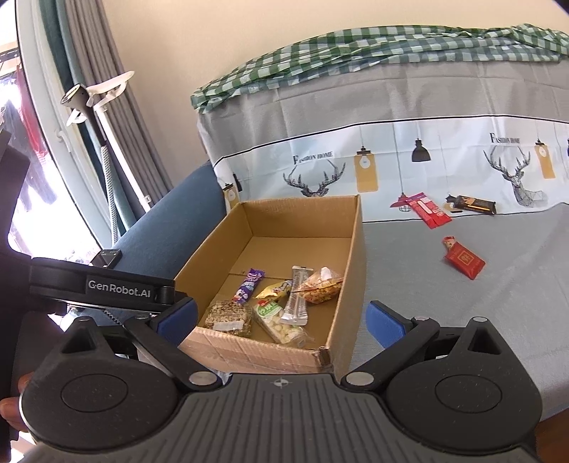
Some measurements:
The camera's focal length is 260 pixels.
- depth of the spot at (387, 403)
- Close to 4.7 centimeters.
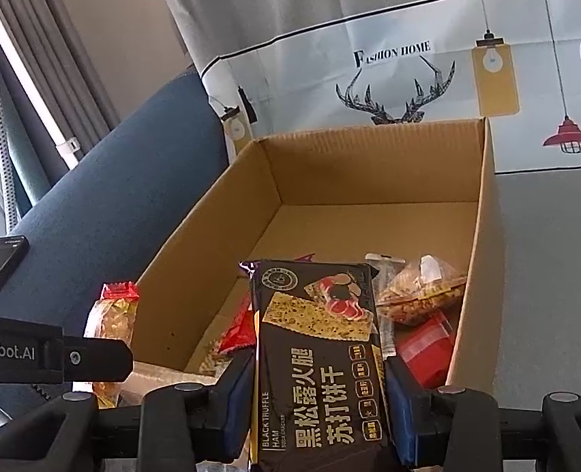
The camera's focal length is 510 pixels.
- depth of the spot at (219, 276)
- Close to 53.8 centimeters.
